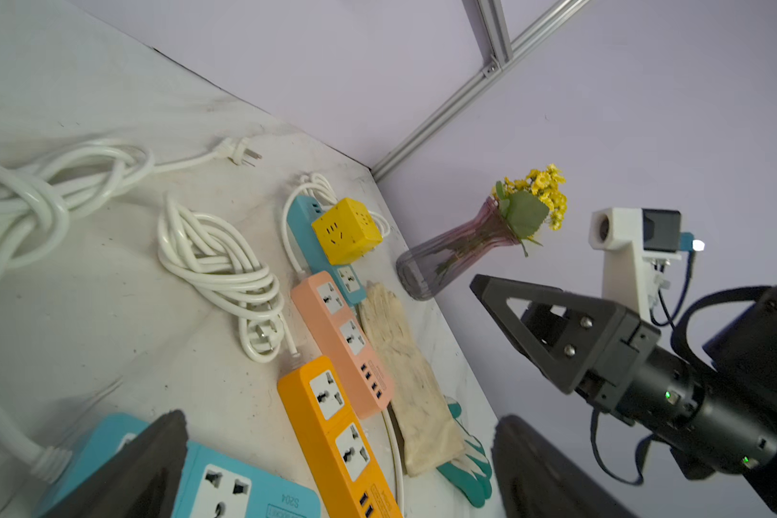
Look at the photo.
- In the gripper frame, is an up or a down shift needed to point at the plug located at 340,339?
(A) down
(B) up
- (A)
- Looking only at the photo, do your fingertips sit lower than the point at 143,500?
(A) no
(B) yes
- (A)
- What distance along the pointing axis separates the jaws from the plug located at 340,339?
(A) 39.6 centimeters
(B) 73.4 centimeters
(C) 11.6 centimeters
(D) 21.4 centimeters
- (D)
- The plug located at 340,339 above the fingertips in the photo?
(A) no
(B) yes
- (B)
